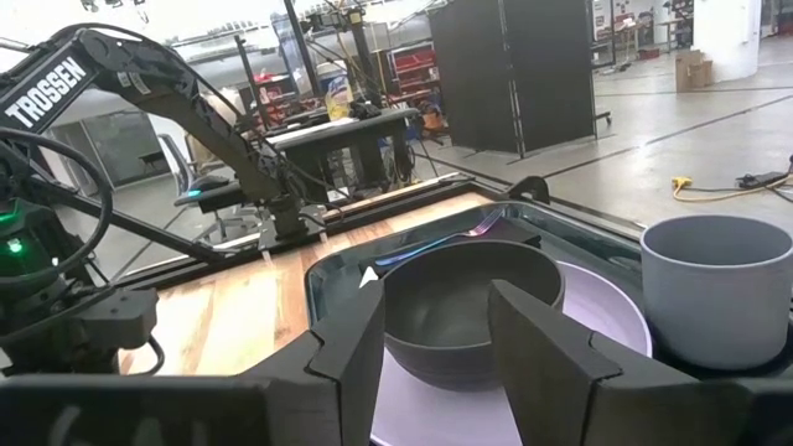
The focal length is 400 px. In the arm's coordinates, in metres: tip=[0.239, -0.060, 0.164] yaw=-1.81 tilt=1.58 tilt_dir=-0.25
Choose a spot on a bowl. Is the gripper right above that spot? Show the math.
Bowl: at (465, 311)
Where the gripper would land: below the image
Offset right in the image ≈ 0.024 m
Offset up in the image ≈ 0.219 m
Image right, in the arm's axes = (cos(yaw), sin(yaw)) = (cos(-1.81), sin(-1.81)) = (-0.237, -0.972)
Image up, in the arm's axes = (-sin(yaw), cos(yaw)) = (0.972, -0.237)
Move = offset right × image right + offset up × image up = 0.024 × (-0.237, -0.972) + 0.219 × (0.972, -0.237) = (0.207, -0.075) m
New position = tip + move = (0.239, -0.060) + (0.207, -0.075) = (0.446, -0.135) m
Length of the move = √(0.207² + (-0.075)²) = 0.220 m
Lined up (within 0.02 m)? 0.220 ≥ 0.02, so no
